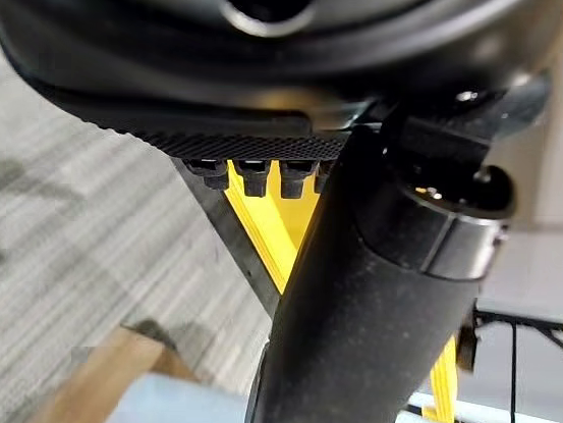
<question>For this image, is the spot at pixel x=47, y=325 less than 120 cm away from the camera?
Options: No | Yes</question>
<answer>Yes</answer>
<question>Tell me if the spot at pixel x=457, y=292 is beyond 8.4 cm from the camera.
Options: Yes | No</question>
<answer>No</answer>
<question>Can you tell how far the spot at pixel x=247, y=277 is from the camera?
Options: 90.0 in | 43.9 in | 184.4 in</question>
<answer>43.9 in</answer>
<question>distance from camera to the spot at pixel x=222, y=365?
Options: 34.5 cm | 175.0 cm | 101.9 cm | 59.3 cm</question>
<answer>101.9 cm</answer>
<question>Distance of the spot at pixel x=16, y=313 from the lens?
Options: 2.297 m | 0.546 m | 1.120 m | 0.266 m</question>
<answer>0.546 m</answer>
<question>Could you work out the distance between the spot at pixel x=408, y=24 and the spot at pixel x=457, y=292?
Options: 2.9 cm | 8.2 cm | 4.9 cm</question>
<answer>4.9 cm</answer>
